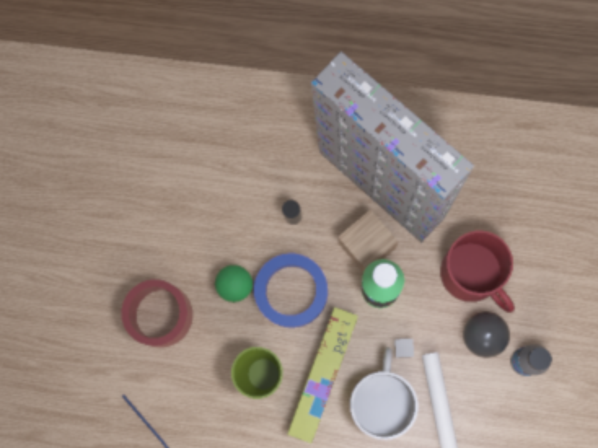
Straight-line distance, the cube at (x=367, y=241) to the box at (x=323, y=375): 0.20 metres.
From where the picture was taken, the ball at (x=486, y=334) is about 1.17 metres away.
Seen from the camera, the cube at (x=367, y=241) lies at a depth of 1.21 metres.
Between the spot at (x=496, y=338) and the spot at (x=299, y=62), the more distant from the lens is the spot at (x=299, y=62).
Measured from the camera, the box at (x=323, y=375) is 1.20 metres away.
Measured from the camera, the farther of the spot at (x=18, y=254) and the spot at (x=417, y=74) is the spot at (x=417, y=74).
